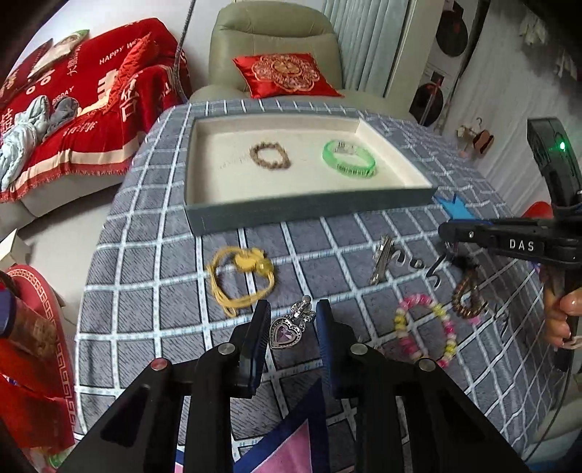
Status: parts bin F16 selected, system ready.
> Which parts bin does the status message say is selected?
The selected parts bin is F16.
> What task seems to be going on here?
It looks like small accessories are being picked up from the table and put into the tray.
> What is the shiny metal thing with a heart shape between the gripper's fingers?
It is a small silver heart-shaped trinket, which looks like a piece of jewellery.
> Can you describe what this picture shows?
A black gripper reaches over a table with a checked cloth, where bracelets, a yellow band and small metal trinkets lie in and around a shallow tray, with a living room behind.
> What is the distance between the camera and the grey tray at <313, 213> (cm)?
The z-distance from the camera to the grey tray at <313, 213> is 20.9 centimeters.
